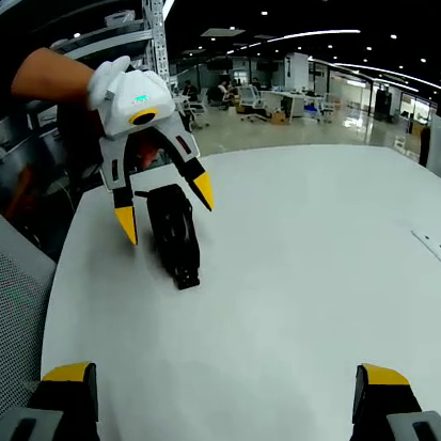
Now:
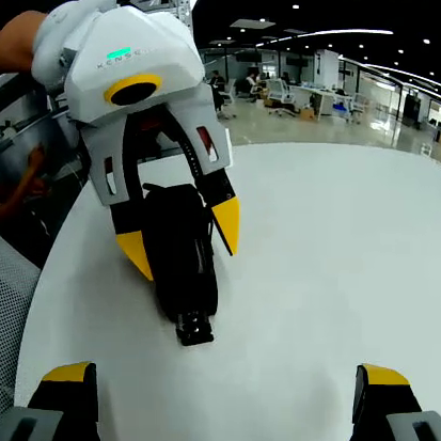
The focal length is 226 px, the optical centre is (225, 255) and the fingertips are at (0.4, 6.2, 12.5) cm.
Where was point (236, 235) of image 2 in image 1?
[211, 201]
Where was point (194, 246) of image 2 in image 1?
[182, 217]
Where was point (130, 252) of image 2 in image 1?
[125, 223]
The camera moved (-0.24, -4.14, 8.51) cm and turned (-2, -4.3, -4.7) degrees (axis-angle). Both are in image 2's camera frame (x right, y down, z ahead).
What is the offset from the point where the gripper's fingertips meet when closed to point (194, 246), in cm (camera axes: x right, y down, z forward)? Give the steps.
In image 1: (182, 217)
Lens distortion: small
Corrected for the turn = (182, 217) rotated by (2, 4.3, 4.7) degrees = (203, 207)
Shift in y = 207 - 246 = -39 px
Pixels from centre = 207 - 255 = -48 px
Depth = (focal length · move down - pixels from centre · move ahead) / shift = (226 · (-4.14) - (-48) · 8.51) / (-39) = (-935.64 - (-408.48)) / (-39) = -527.16 / (-39) = 13.5 cm
Right of the camera = (x - centre x) · depth / focal length = (194 - 225) · 13.5 / 226 = -1.9 cm
Down from the camera = (y - centre y) · depth / focal length = (246 - 255) · 13.5 / 226 = -0.5 cm
From the fingertips = (right, down, depth) - fingertips = (-1.9, -0.5, 13.5) - (0.4, 6.2, 12.5) = (-2.3, -6.7, 1.0) cm
Would the fingertips close on that exact spot? no
